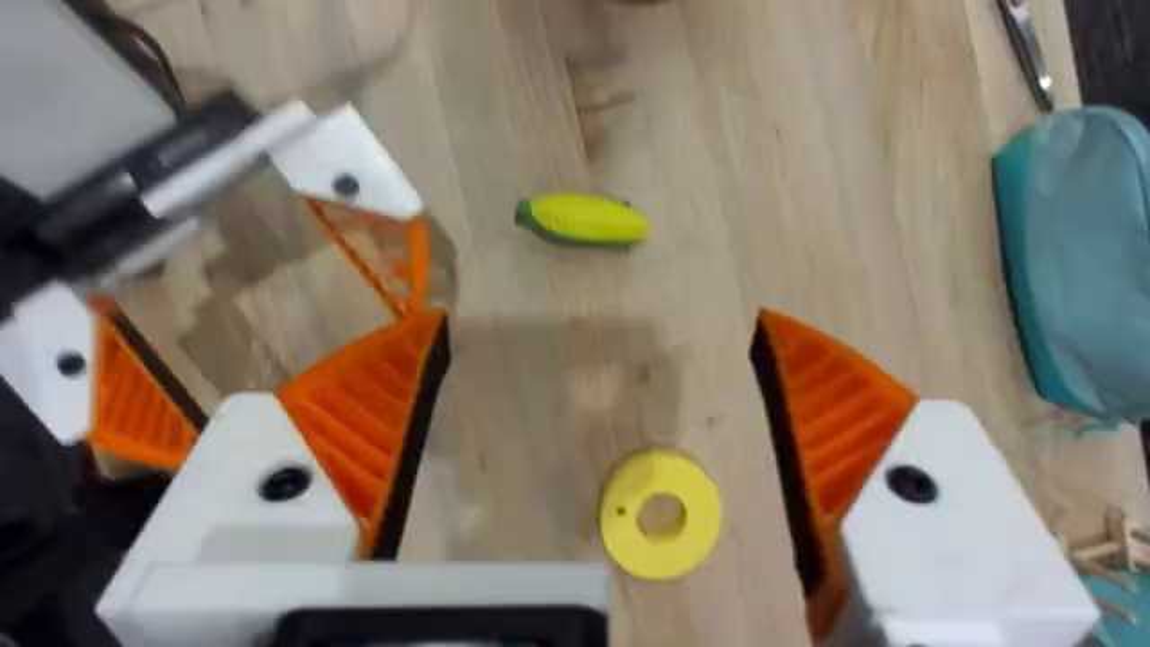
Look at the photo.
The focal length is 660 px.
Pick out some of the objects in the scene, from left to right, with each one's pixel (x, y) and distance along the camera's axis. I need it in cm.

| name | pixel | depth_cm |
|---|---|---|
| yellow toy corn | [563, 218] | 44.0 |
| yellow ring | [672, 554] | 46.9 |
| metal utensil | [1021, 31] | 52.9 |
| teal pouch | [1071, 189] | 47.6 |

